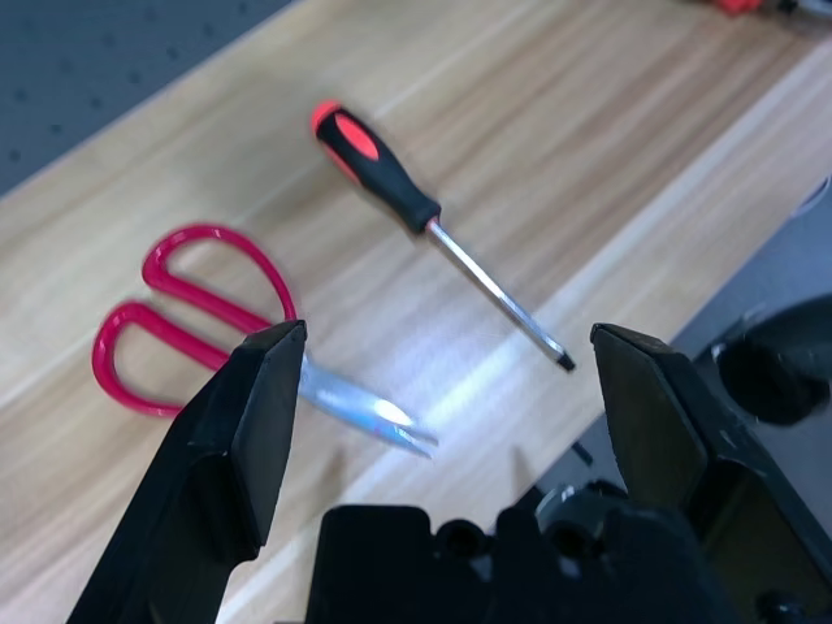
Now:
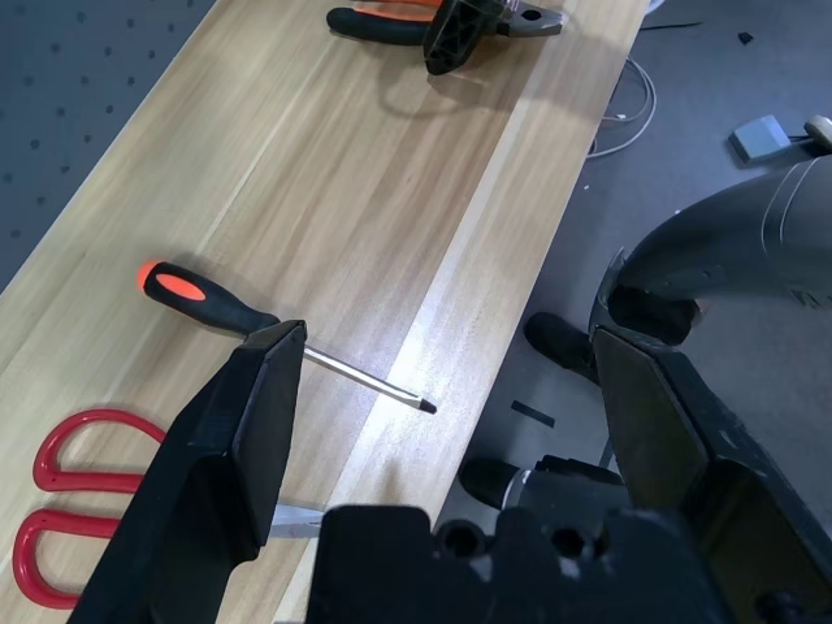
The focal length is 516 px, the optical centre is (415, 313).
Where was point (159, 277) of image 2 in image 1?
[338, 120]
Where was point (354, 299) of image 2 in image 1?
[523, 223]
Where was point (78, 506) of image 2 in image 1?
[173, 314]
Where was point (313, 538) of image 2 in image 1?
[396, 446]
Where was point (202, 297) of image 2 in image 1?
[375, 155]
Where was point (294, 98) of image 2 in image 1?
[529, 1]
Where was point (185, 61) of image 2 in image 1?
out of view
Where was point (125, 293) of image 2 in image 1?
[290, 128]
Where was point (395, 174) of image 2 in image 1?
[610, 116]
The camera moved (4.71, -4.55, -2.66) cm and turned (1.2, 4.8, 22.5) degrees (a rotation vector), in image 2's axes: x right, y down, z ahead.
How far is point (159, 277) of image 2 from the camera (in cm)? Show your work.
Match in image 1: (338, 120)
Lens distortion: small
Without the rotation = (338, 120) rotated by (-1.2, -4.8, -22.5) degrees = (227, 181)
Shift in y = 181 − 277 = -96 px
Pixels from centre = 181 − 313 = -132 px
Depth = (focal length × move down − pixels from centre × move ahead) ÷ shift = (516 × (-4.55) − (-132) × (-2.66)) ÷ (-96) = (-2347.8 − 351.12) ÷ (-96) = -2698.92 ÷ (-96) = 28.1 cm
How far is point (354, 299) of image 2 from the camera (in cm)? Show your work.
Match in image 1: (523, 223)
Lens distortion: small
Without the rotation = (523, 223) rotated by (-1.2, -4.8, -22.5) degrees = (440, 209)
Shift in y = 209 − 299 = -90 px
Pixels from centre = 209 − 313 = -104 px
Depth = (focal length × move down − pixels from centre × move ahead) ÷ shift = (516 × (-4.55) − (-104) × (-2.66)) ÷ (-90) = (-2347.8 − 276.64) ÷ (-90) = -2624.44 ÷ (-90) = 29.2 cm
